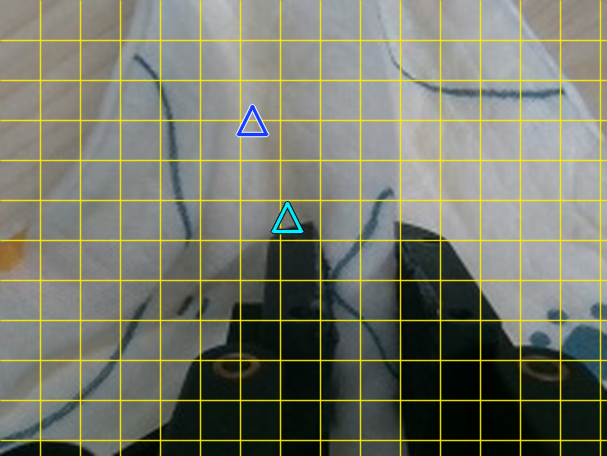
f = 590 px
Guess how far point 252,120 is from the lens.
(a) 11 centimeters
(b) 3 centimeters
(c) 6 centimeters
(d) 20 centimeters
a
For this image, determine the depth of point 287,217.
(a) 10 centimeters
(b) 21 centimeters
a
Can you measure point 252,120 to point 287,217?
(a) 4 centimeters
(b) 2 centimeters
b
